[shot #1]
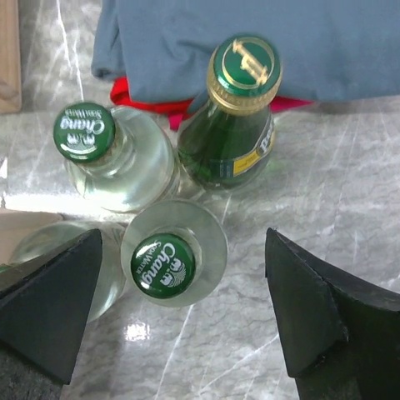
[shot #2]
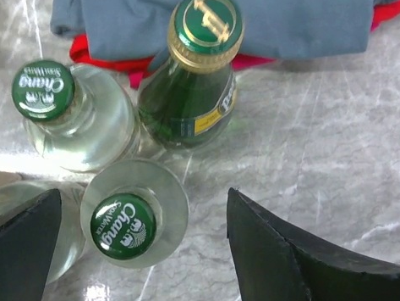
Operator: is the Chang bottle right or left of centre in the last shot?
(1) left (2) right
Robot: 1
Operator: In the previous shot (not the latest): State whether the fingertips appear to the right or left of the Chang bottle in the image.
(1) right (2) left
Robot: 1
